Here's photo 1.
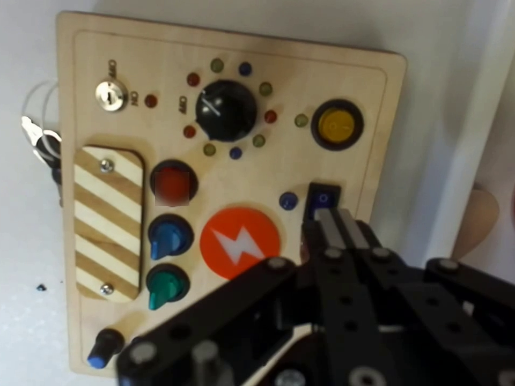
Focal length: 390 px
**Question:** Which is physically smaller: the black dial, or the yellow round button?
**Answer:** yellow round button

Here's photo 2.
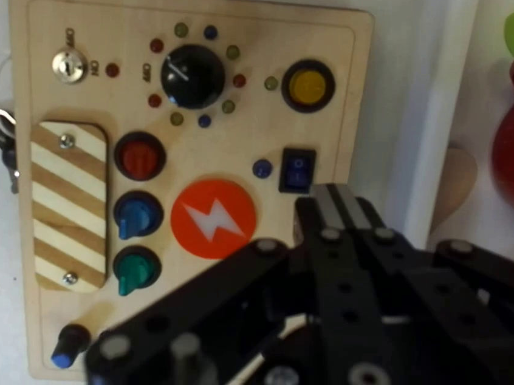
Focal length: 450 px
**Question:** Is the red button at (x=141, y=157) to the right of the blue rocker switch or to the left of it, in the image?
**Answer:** left

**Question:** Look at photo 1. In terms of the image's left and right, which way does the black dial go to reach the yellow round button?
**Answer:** right

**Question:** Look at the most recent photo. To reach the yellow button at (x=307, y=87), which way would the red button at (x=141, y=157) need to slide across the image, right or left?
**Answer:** right

